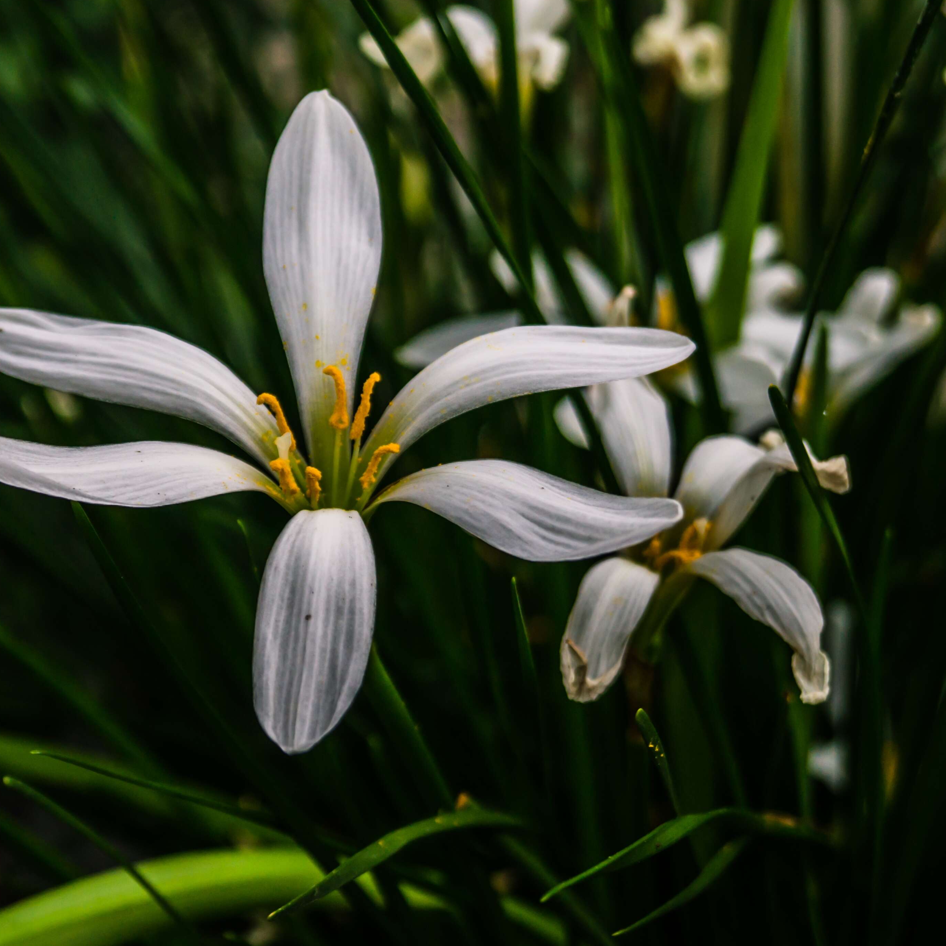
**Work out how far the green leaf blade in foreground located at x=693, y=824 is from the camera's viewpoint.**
The green leaf blade in foreground located at x=693, y=824 sits about 4.6 in away.

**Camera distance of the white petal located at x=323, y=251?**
Approximately 4.9 in.

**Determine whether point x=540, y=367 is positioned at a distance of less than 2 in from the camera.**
No.

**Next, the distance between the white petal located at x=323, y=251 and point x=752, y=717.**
That's roughly 3.2 in.

